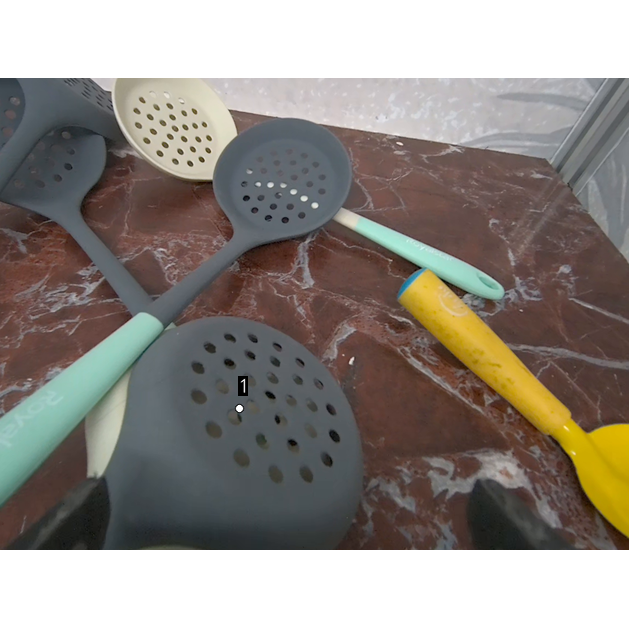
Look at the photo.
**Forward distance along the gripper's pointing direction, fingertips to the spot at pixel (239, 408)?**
Around 1.6 in to go.

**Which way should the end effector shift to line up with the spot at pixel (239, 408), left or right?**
Should be left.

